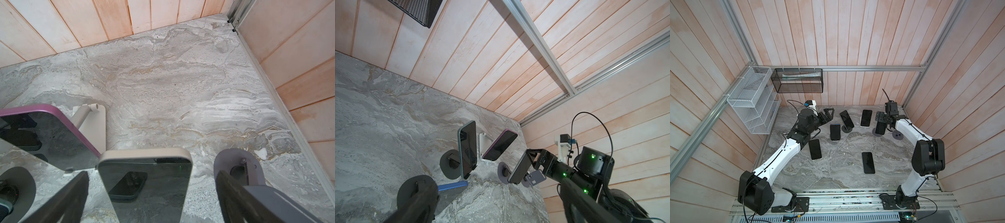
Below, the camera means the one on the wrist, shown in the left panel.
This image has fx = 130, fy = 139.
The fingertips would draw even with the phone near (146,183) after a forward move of 0.006 m.
